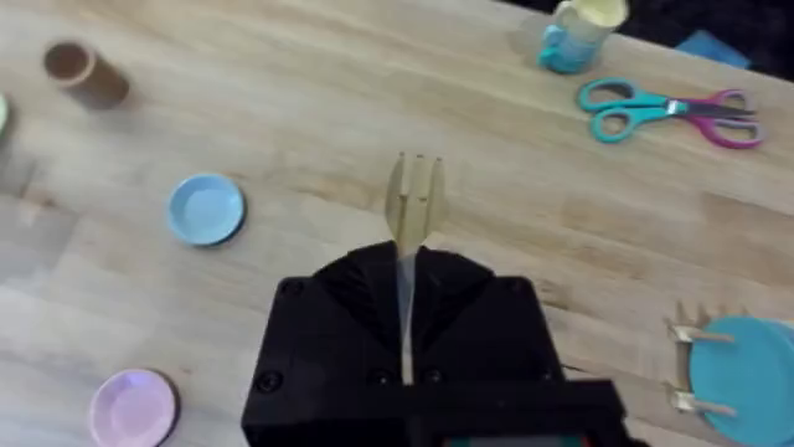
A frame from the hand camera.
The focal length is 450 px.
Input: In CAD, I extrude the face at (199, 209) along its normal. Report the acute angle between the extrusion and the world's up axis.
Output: 1 deg
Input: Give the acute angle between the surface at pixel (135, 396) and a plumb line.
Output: 89 deg
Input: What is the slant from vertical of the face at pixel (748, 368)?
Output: 20 deg
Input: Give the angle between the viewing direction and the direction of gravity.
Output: 13 deg
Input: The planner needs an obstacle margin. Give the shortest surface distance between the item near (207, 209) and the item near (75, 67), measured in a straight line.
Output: 0.119 m
